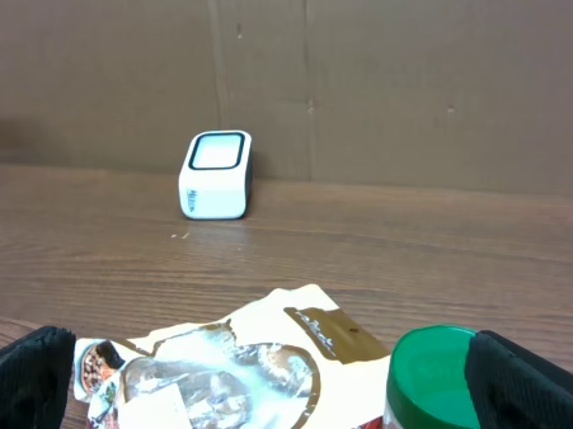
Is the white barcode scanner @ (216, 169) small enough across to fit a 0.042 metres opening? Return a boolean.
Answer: false
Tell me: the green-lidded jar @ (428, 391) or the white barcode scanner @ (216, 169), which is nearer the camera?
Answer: the green-lidded jar
